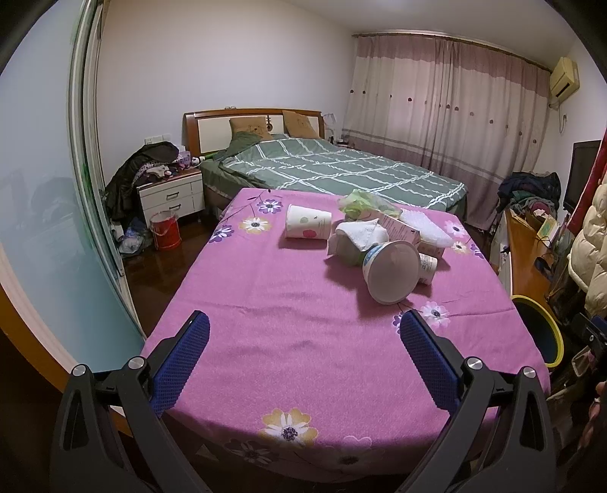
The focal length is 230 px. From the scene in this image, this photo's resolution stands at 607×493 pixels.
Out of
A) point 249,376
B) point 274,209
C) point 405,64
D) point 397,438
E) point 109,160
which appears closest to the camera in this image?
point 397,438

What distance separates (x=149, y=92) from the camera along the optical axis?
140.3 centimetres

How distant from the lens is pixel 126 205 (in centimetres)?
144.8

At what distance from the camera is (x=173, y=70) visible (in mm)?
1434

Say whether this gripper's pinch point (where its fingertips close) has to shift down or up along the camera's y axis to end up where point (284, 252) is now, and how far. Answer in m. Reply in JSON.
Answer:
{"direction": "up", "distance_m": 0.030}

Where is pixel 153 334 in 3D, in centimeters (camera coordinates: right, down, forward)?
(-18.9, 10.9, 24.3)

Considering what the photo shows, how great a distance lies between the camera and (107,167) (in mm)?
1452

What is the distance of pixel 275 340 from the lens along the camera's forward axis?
26.1 cm

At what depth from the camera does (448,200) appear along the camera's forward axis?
1.35 metres

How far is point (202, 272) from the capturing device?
35.5 cm

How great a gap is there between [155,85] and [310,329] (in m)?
2.35

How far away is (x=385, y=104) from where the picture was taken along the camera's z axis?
272.3 centimetres

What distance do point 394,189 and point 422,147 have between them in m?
1.90

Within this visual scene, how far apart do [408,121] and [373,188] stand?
2128mm

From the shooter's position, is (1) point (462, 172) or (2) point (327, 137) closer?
(1) point (462, 172)

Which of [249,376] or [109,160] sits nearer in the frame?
[249,376]

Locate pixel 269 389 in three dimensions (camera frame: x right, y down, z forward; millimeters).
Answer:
(-31, 143, 208)

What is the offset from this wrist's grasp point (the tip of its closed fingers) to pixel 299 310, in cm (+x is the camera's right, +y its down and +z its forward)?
(-0.1, 4.6, 17.4)

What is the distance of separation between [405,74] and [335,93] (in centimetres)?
109.2

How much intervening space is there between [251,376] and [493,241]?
2.40 m

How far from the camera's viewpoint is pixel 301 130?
8.357ft

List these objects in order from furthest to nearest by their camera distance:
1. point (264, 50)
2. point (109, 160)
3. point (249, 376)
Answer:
point (264, 50) > point (109, 160) > point (249, 376)

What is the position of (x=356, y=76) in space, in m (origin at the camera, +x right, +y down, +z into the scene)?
(0.859, -2.683, 2.816)

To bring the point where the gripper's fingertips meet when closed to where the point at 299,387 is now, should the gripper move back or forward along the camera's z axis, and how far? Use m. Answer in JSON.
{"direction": "forward", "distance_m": 0.082}

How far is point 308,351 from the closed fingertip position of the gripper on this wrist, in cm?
14.7

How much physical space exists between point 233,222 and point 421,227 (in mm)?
410
